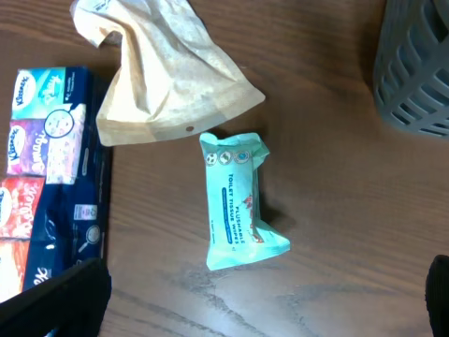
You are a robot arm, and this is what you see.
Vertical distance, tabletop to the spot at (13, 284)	6.2 centimeters.
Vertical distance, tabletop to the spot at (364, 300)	0.0 centimeters.
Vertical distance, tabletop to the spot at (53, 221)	5.9 centimeters.
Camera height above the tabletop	31.0 centimeters.
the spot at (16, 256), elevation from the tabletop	6.3 centimeters.
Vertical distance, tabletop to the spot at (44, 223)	6.2 centimeters.
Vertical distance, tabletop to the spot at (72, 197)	4.7 centimeters.
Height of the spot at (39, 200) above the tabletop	6.2 centimeters.
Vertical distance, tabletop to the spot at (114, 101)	5.2 centimeters.
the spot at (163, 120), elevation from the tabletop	3.6 centimeters.
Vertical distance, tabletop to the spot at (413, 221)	0.0 centimeters.
